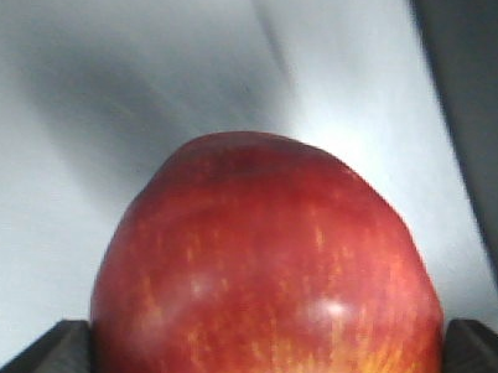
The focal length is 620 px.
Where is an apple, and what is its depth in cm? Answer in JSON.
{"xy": [266, 312], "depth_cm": 10.0}
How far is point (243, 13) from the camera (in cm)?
17.8
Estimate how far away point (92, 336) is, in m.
0.12
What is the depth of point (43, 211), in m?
0.20
